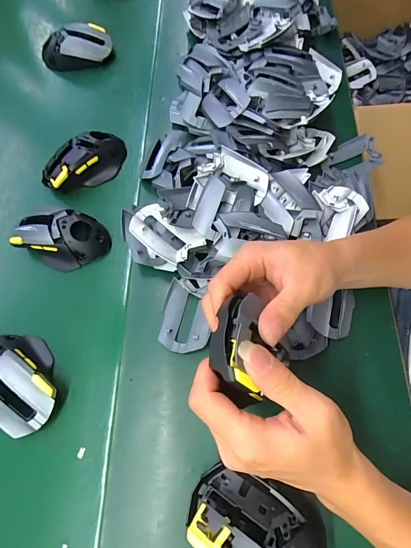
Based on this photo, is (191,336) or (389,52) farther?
(389,52)

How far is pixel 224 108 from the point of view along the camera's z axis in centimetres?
41.8

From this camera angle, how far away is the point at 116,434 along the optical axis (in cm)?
31.4

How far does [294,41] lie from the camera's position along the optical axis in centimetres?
51.4

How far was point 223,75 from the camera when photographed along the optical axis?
452 millimetres

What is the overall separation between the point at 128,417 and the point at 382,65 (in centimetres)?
83.1

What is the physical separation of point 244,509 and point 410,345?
31.0cm

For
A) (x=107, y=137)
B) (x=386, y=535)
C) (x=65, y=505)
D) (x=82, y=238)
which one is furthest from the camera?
(x=107, y=137)

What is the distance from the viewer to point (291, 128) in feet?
1.38

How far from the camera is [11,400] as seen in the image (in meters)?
0.33

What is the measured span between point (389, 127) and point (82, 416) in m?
0.57

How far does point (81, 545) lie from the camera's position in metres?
0.29

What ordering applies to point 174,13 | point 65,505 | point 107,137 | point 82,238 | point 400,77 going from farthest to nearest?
point 400,77 > point 174,13 > point 107,137 > point 82,238 > point 65,505

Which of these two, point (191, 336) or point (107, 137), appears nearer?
point (191, 336)

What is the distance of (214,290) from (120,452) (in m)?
0.20

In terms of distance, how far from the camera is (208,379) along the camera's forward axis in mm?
199

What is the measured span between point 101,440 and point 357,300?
307 mm

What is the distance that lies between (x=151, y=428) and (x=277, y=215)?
262 mm

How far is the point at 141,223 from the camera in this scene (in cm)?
36.0

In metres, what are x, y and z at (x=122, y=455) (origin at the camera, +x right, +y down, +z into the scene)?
(-0.078, 0.174, 0.307)

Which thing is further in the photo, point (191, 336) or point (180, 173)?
point (180, 173)

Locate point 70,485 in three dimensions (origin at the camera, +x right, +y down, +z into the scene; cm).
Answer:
(-13.0, 20.6, 31.5)

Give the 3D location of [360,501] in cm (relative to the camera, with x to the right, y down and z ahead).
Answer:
(10.2, 15.0, 19.4)
